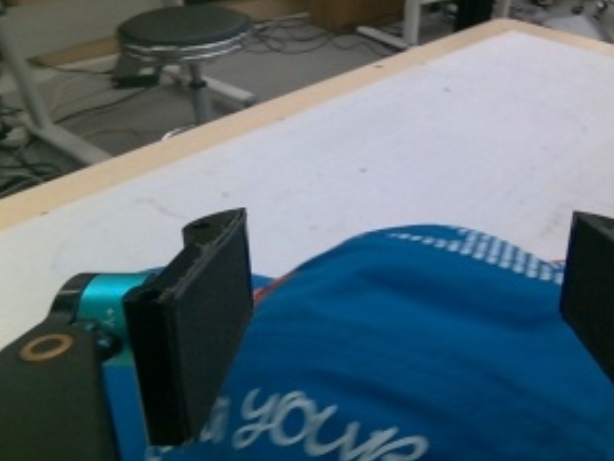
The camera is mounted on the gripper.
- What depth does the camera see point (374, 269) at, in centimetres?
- 13.6cm
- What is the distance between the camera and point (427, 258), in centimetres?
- 13.7cm
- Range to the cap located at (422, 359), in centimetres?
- 11.1cm
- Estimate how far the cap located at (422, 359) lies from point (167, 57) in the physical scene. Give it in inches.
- 42.4in
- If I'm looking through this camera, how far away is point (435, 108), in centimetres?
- 43.7cm
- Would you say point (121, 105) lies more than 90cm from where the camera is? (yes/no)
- yes
